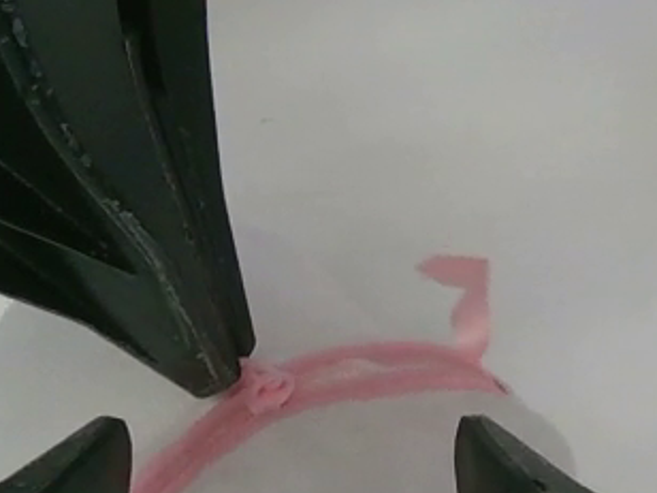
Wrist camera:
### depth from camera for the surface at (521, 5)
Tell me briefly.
The camera is separated from the surface at (521, 5) by 0.467 m.

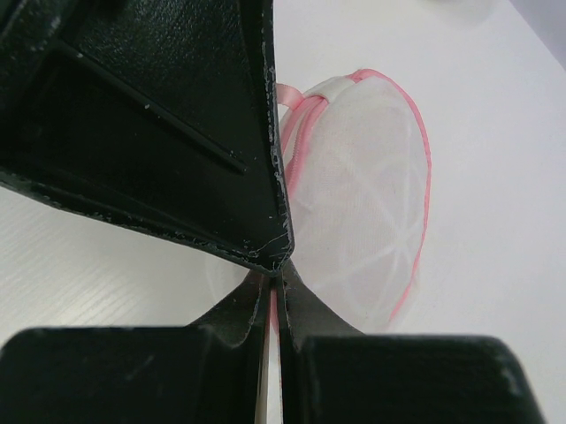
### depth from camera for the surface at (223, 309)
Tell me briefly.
The camera is separated from the surface at (223, 309) by 0.089 m.

